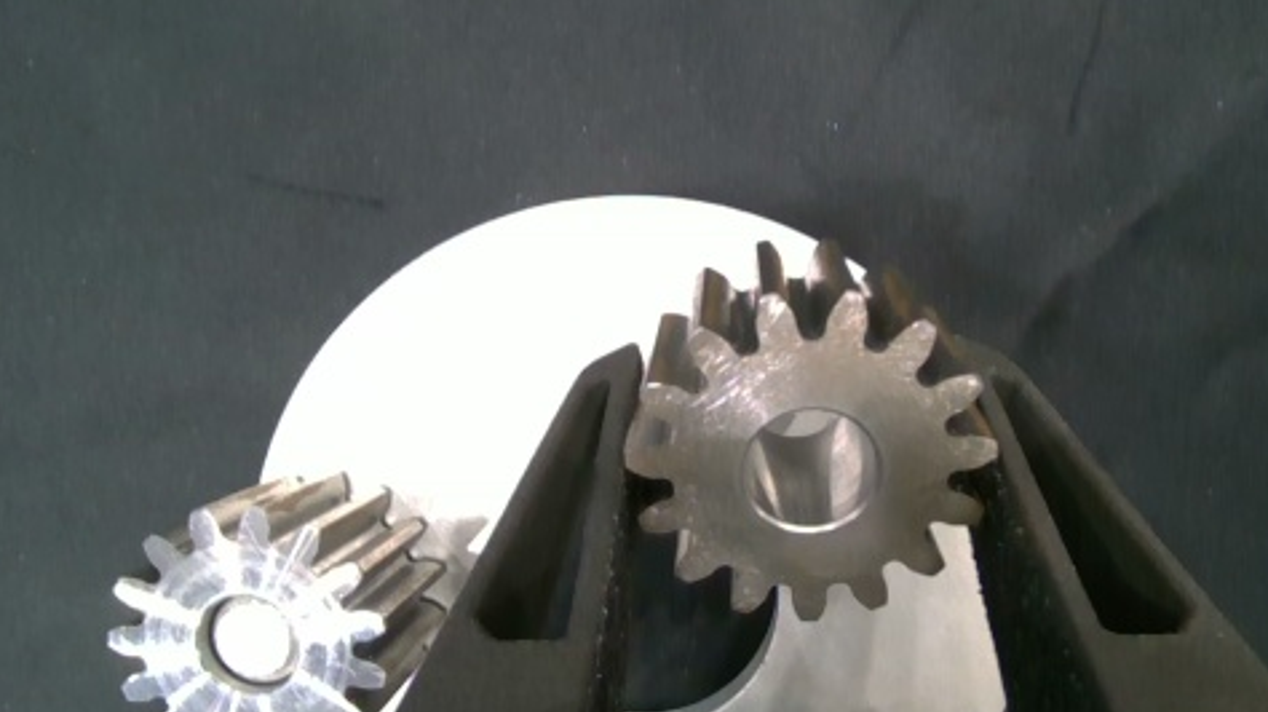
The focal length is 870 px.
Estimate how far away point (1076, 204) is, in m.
0.148
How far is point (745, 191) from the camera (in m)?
0.149
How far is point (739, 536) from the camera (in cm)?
9.8
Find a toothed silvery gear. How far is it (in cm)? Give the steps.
Position in the image: (736, 437)
Edge pixels: (664, 324), (941, 564)
Apparent size = sqrt((941 - 664)**2 + (564 - 324)**2) = 367 px
Actual size ~ 4.2 cm
Depth = focal length * actual size / apparent size = 870 * 4.2 / 367 = 10.0 cm
